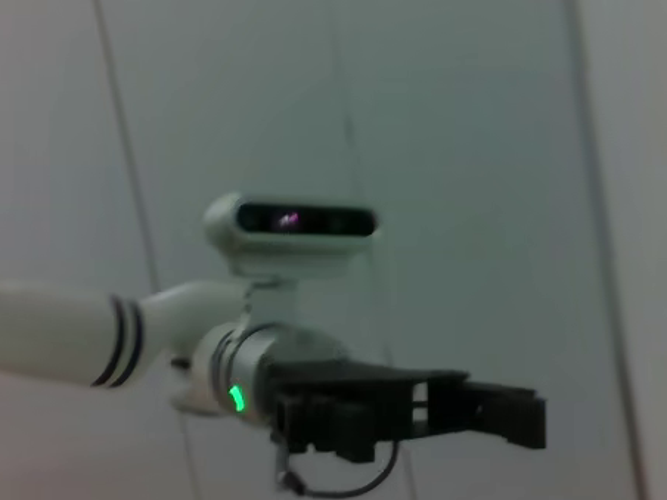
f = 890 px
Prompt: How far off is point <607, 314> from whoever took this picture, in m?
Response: 1.336 m

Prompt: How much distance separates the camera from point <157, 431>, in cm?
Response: 146.3 cm

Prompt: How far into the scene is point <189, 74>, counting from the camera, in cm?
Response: 137.3 cm

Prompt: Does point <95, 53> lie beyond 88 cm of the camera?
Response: yes

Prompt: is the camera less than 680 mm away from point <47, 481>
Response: no

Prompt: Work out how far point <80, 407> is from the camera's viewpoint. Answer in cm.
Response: 147.4 cm

